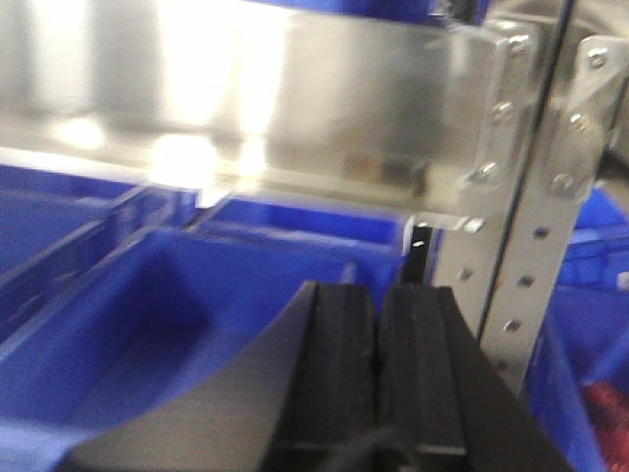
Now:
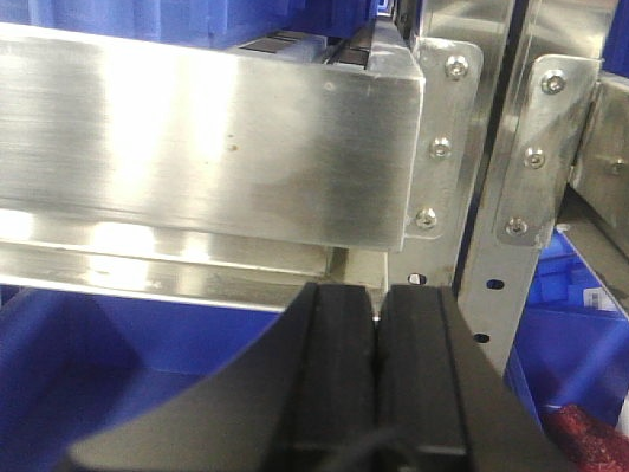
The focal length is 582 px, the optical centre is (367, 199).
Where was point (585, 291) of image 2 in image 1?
[621, 275]
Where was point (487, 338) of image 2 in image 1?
[529, 283]
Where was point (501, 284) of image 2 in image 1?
[545, 233]
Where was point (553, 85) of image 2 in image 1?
[596, 62]
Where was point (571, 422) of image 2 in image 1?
[603, 395]
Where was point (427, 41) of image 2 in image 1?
[493, 23]
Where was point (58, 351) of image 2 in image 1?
[139, 308]
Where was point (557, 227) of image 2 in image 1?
[595, 184]
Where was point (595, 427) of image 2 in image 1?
[625, 401]
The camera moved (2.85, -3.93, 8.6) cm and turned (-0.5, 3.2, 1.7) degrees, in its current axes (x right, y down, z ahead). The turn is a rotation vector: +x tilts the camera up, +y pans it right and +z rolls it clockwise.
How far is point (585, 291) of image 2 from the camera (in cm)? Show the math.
In image 1: (621, 275)
Lens distortion: small
Corrected for the turn = (621, 275) rotated by (0.5, -3.2, -1.7) degrees = (585, 261)
Parallax in y = 261 − 291 = -30 px
Pixels from centre = 261 − 199 = 62 px
Depth = (focal length × move down − pixels from centre × move ahead) ÷ parallax = (582 × (-3.93) − 62 × 8.6) ÷ (-30) = (-2287.26 − 533.2) ÷ (-30) = -2820.46 ÷ (-30) = 94.0 cm
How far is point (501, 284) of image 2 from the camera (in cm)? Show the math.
In image 1: (545, 233)
Lens distortion: small
Corrected for the turn = (545, 233) rotated by (0.5, -3.2, -1.7) degrees = (511, 223)
Parallax in y = 223 − 284 = -61 px
Pixels from centre = 223 − 199 = 24 px
Depth = (focal length × move down − pixels from centre × move ahead) ÷ parallax = (582 × (-3.93) − 24 × 8.6) ÷ (-61) = (-2287.26 − 206.4) ÷ (-61) = -2493.66 ÷ (-61) = 40.9 cm
